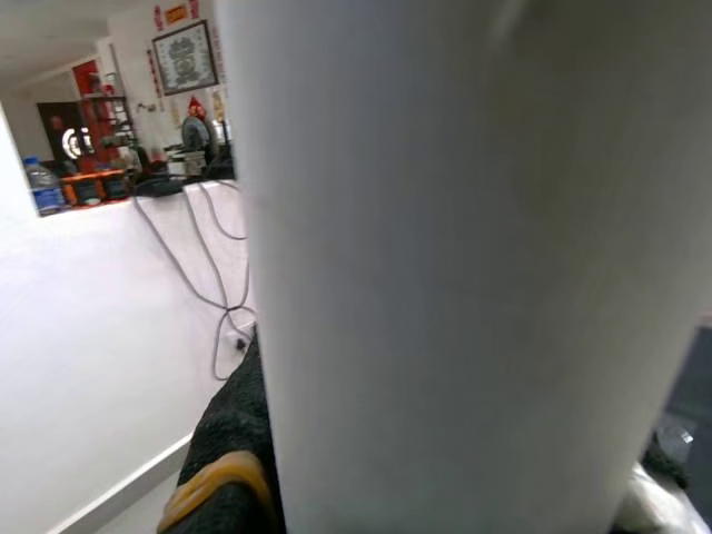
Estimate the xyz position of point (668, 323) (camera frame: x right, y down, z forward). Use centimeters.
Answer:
(3.5, 0.7, 5.0)

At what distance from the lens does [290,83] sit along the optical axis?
4.6cm

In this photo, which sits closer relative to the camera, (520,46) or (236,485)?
(520,46)

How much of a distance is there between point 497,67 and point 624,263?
24 millimetres

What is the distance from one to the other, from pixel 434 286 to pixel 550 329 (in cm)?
1.3

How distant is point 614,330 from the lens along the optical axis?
4.9 centimetres

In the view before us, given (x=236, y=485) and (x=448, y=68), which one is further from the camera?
(x=236, y=485)

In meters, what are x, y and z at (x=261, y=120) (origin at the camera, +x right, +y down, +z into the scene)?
(-0.010, -0.016, 0.050)

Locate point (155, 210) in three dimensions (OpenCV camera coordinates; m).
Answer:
(-0.497, -0.130, 1.106)

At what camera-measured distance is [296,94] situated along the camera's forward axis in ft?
0.151

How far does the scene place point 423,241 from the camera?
0.046 m

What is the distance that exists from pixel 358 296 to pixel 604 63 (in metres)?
0.032

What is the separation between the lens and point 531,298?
0.046 meters

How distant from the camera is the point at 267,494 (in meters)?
0.064

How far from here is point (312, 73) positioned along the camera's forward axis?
44mm

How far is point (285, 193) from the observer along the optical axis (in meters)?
0.050

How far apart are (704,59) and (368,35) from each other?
30 millimetres

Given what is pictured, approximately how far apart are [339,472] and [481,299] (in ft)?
0.106

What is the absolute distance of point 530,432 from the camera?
0.053 metres
